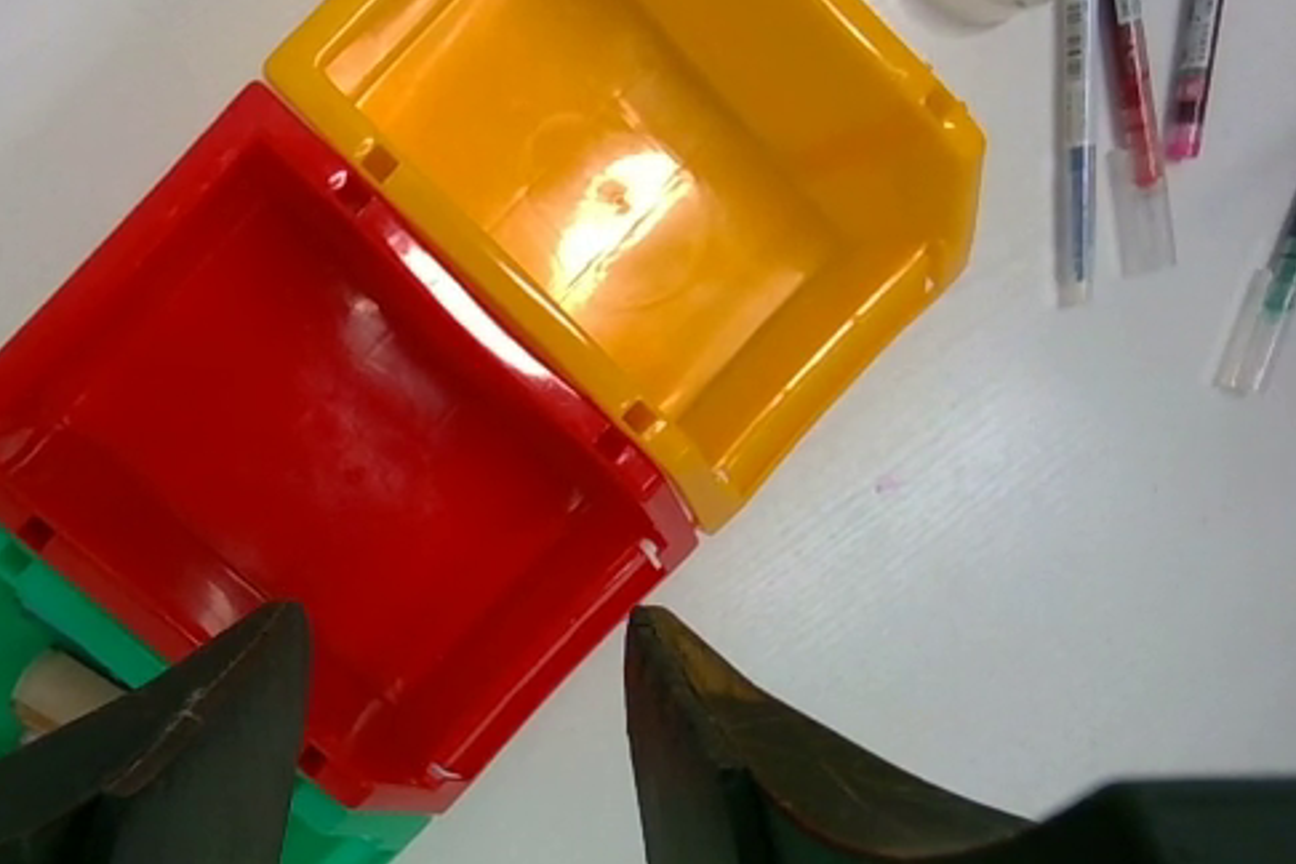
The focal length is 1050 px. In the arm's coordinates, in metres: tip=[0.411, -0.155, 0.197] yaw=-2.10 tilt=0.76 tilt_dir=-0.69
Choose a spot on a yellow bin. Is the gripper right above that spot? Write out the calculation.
Yellow bin: at (598, 68)
Spot straight below the gripper: (402, 481)
Gap right in the image ≈ 0.062 m
Gap up in the image ≈ 0.126 m
Image right, in the arm's axes = (cos(yaw), sin(yaw)) = (cos(-2.10), sin(-2.10)) = (-0.505, -0.863)
Image up, in the arm's axes = (-sin(yaw), cos(yaw)) = (0.863, -0.505)
Move = gap right × image right + gap up × image up = 0.062 × (-0.505, -0.863) + 0.126 × (0.863, -0.505) = (0.077, -0.117) m
Goal = tip + move = (0.411, -0.155) + (0.077, -0.117) = (0.488, -0.272) m
Distance to move = √(0.077² + (-0.117)²) = 0.140 m
Lined up (within 0.02 m)? 0.140 ≥ 0.02, so no
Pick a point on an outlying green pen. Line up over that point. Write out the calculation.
Outlying green pen: at (1276, 289)
Spot straight below the gripper: (402, 481)
Gap right in the image ≈ 0.311 m
Gap up in the image ≈ 0.061 m
Image right, in the arm's axes = (cos(yaw), sin(yaw)) = (cos(-2.10), sin(-2.10)) = (-0.505, -0.863)
Image up, in the arm's axes = (-sin(yaw), cos(yaw)) = (0.863, -0.505)
Move = gap right × image right + gap up × image up = 0.311 × (-0.505, -0.863) + 0.061 × (0.863, -0.505) = (-0.104, -0.299) m
Goal = tip + move = (0.411, -0.155) + (-0.104, -0.299) = (0.307, -0.454) m
Distance to move = √((-0.104)² + (-0.299)²) = 0.317 m
Lined up before moving (within 0.02 m)? 0.317 ≥ 0.02, so no
